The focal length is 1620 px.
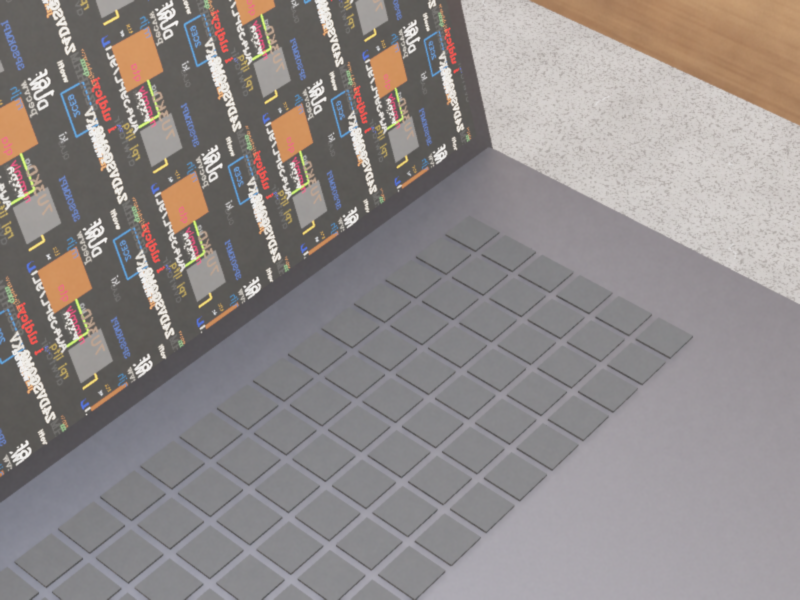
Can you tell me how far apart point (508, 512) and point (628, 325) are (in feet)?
0.354

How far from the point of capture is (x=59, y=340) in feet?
1.860

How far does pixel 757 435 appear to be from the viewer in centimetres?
59.2

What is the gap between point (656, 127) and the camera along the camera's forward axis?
2.470 ft

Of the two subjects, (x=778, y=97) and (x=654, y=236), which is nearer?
(x=654, y=236)

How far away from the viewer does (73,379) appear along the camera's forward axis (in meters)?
0.575

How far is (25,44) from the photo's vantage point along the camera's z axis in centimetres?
53.4

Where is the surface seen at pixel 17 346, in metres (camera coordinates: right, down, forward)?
(-0.131, 0.016, 0.554)

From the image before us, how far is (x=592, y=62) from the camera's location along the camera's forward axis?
0.792 metres

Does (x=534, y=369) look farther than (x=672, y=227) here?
No

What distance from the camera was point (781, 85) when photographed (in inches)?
35.88

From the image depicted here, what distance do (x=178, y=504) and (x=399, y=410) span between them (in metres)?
0.089

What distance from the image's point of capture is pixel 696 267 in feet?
2.169

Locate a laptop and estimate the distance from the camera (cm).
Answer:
(354, 332), 62.8 cm

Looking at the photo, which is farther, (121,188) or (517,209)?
(517,209)

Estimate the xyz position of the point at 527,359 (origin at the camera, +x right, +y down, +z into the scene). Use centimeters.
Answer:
(4.9, 2.3, 61.8)

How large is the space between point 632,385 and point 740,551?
0.273 feet

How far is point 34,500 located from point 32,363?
48mm
